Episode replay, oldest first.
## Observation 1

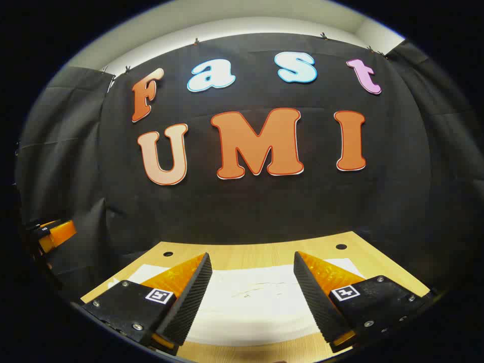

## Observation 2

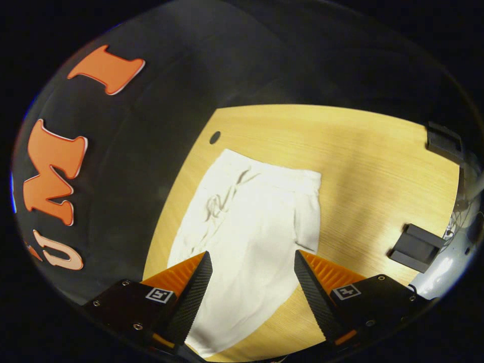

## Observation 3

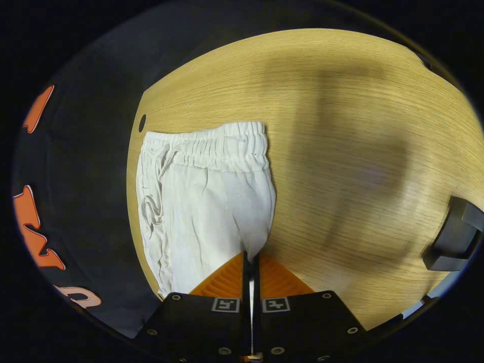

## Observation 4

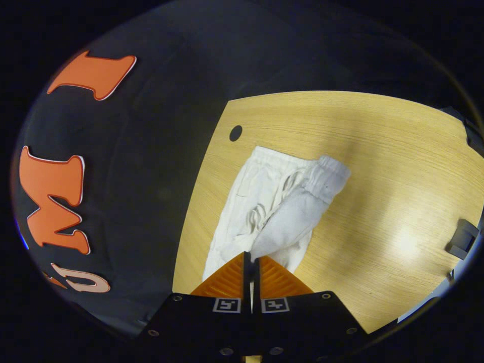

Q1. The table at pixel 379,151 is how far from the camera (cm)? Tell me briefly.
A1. Roughly 17.0 cm.

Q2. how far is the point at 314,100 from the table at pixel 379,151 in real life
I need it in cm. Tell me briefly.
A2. I get 18.4 cm.

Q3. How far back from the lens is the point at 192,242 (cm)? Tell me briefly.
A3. The depth is 50.5 cm.

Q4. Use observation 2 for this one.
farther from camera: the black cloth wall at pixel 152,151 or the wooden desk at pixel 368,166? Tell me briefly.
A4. the black cloth wall

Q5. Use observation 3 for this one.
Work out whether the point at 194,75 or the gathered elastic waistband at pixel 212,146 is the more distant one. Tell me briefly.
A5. My answer is the point at 194,75.

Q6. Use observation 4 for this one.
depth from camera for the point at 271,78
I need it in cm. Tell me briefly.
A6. Its depth is about 49.7 cm.

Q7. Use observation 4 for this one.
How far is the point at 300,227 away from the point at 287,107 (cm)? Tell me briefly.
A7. My estimate is 31.2 cm.

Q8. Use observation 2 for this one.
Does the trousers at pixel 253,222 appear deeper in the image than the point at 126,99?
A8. no

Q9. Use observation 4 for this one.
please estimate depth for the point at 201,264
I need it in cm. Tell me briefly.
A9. Somewhere near 44.7 cm.

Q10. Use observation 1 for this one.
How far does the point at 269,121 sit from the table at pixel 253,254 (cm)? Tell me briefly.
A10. About 62.9 cm, straight-line.

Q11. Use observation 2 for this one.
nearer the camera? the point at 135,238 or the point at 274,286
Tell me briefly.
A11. It looks like the point at 274,286 is nearer.

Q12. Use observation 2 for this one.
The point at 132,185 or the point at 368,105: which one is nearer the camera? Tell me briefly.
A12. Looks like the point at 132,185.

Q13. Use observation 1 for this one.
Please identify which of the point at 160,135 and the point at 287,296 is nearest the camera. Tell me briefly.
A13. Going with the point at 287,296.

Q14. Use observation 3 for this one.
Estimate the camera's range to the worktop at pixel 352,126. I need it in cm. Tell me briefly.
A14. Estimated at 8.3 cm.

